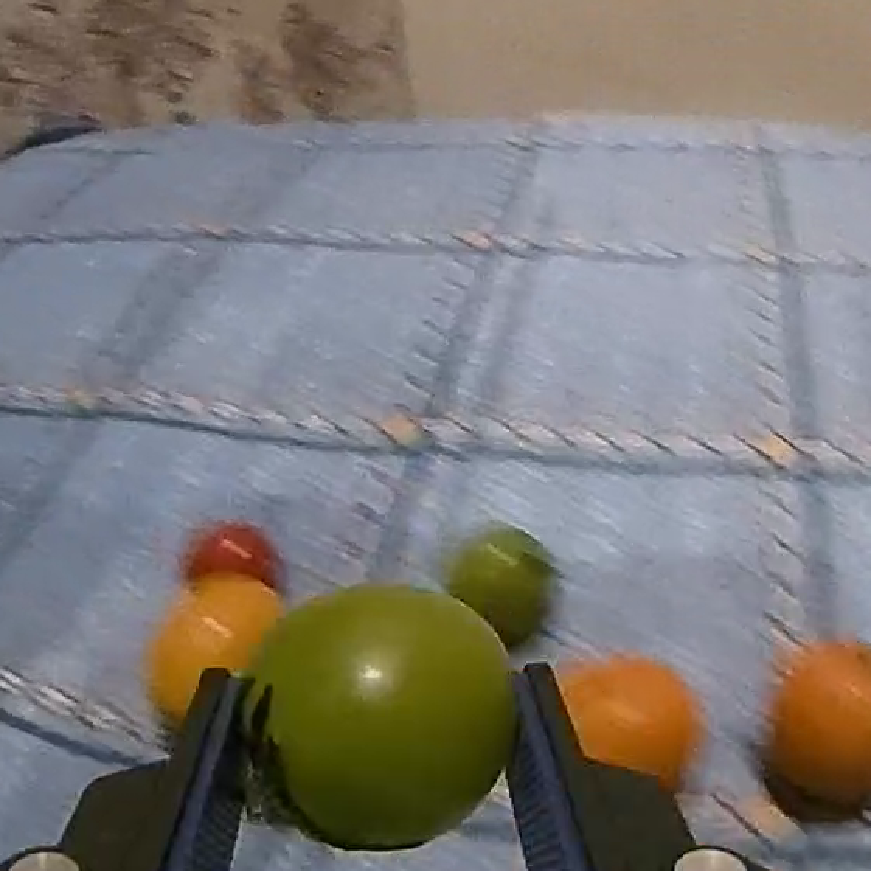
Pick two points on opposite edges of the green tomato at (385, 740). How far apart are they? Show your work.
True size: about 3.1 cm
Edges: (358, 587), (404, 848)
Size in the image = sqrt((404 - 358)^2 + (848 - 587)^2) = 265 px
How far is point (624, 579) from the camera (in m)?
0.261
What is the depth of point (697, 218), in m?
0.413
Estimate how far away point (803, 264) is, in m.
0.371
